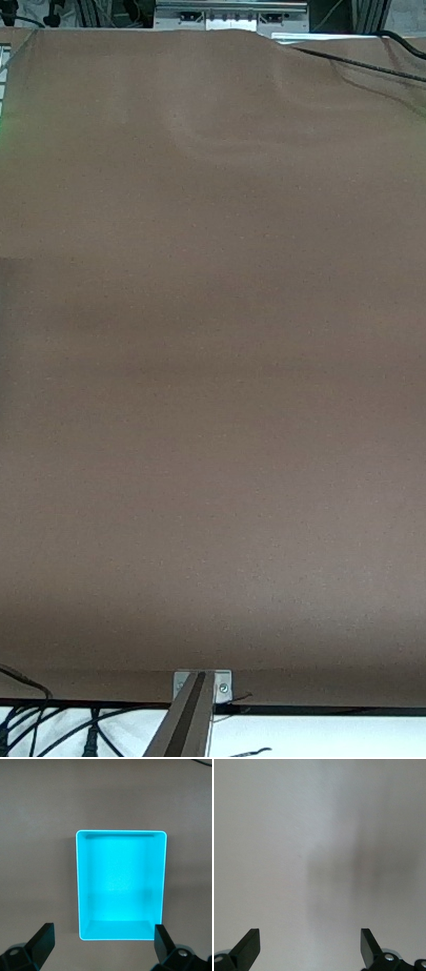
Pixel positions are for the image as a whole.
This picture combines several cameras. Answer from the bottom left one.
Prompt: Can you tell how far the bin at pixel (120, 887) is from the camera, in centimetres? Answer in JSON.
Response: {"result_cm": 56.5}

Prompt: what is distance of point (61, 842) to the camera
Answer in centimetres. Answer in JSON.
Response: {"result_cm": 55.8}

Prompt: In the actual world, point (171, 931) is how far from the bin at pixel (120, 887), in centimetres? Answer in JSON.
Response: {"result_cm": 24.3}

